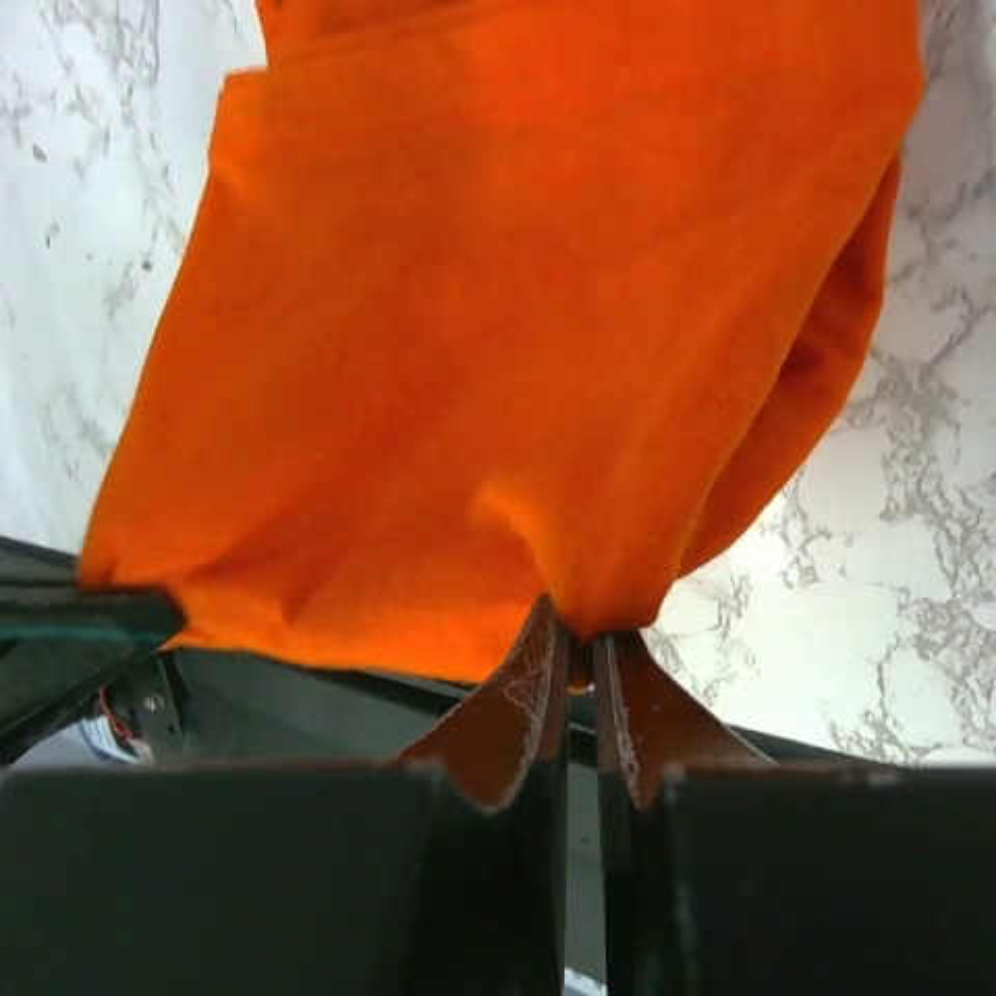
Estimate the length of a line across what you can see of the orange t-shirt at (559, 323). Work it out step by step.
Real span: about 17.6 cm
Endpoints: (188, 254), (853, 379)
Span in the image = sqrt((853 - 188)^2 + (379 - 254)^2) = 677 px
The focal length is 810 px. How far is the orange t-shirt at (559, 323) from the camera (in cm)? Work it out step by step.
Distance = focal length * real span / span in the image = 810 * 17.6 / 677 = 21.1 cm
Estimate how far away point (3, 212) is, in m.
0.407
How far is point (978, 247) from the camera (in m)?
0.192
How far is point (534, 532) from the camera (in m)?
0.143
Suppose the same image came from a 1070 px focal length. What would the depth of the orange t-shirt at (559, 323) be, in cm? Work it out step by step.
Distance = focal length * real span / span in the image = 1070 * 17.6 / 677 = 27.8 cm
